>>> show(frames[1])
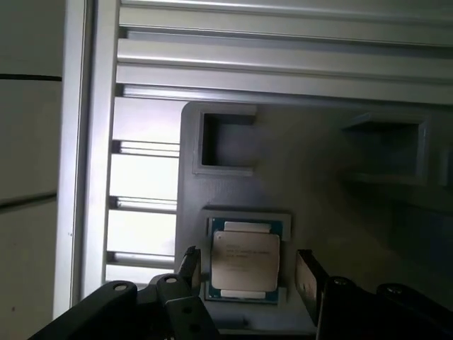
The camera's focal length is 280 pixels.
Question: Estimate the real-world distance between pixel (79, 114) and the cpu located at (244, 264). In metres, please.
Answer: 0.152 meters

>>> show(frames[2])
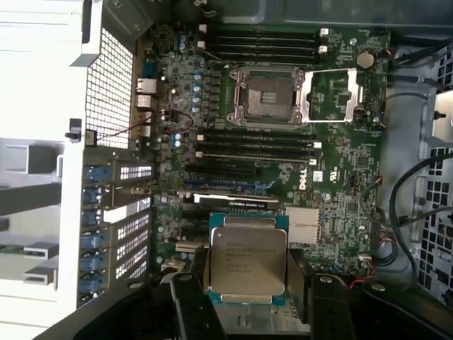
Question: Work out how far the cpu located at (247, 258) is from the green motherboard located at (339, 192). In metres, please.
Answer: 0.236 meters

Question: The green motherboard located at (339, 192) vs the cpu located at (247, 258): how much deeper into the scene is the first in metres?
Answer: 0.194 meters

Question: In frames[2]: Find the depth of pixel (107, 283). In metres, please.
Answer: 0.266 meters

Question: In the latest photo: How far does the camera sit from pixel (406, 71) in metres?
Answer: 0.356 meters

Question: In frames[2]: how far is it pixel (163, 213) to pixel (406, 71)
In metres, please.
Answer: 0.365 meters

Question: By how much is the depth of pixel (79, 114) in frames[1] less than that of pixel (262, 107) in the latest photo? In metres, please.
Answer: 0.159 meters

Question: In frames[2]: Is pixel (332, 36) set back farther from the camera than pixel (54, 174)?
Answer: no

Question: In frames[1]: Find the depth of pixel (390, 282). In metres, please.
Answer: 0.190 meters

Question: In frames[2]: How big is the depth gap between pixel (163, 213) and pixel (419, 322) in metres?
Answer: 0.286 meters

